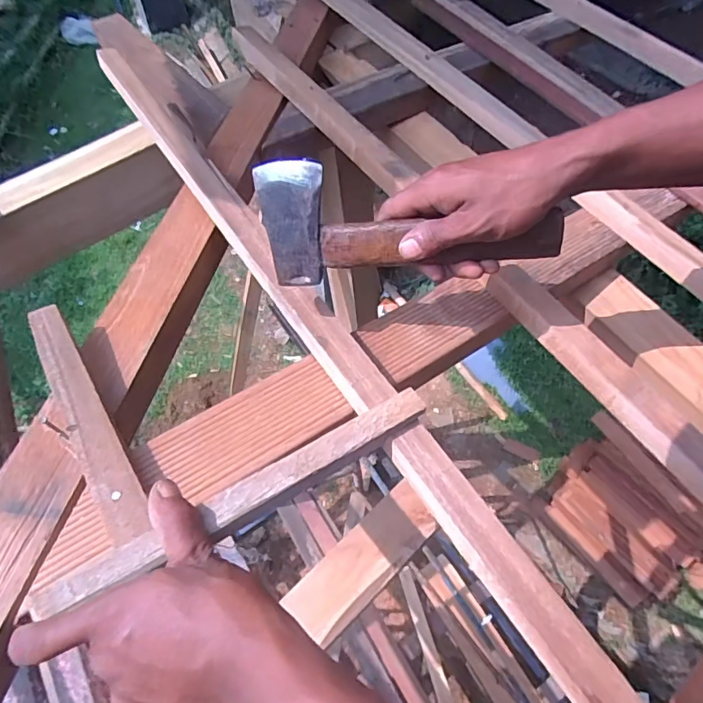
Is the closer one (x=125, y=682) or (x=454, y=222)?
(x=125, y=682)

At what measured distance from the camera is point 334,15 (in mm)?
827

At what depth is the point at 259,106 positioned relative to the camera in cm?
68.6

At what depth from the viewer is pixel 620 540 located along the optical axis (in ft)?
8.165

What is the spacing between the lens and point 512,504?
2737 millimetres

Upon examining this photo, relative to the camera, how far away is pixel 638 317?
590 mm

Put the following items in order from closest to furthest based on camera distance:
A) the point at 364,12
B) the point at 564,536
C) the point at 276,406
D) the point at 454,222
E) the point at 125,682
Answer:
the point at 125,682 < the point at 454,222 < the point at 276,406 < the point at 364,12 < the point at 564,536

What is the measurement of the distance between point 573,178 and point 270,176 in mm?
217

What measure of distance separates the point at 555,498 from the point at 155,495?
2668 mm

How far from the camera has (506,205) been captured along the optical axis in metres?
0.342

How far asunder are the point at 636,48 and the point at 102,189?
890 mm

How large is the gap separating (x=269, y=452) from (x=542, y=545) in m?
2.633

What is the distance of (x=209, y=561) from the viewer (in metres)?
0.302

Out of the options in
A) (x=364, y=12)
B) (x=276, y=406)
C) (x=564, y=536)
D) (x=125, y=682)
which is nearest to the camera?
(x=125, y=682)

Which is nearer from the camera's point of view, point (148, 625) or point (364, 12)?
point (148, 625)

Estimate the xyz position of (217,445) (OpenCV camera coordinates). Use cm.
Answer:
(-10.9, 7.6, 40.8)

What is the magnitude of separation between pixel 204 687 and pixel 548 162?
376 millimetres

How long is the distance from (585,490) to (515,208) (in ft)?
8.529

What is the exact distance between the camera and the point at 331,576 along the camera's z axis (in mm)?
970

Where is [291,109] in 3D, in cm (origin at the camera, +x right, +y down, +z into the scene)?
(-8.2, -32.9, 67.4)

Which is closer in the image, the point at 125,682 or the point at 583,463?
the point at 125,682

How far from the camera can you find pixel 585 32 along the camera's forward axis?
84.9cm

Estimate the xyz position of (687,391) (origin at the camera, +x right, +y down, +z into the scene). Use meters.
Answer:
(0.370, 0.044, 0.549)
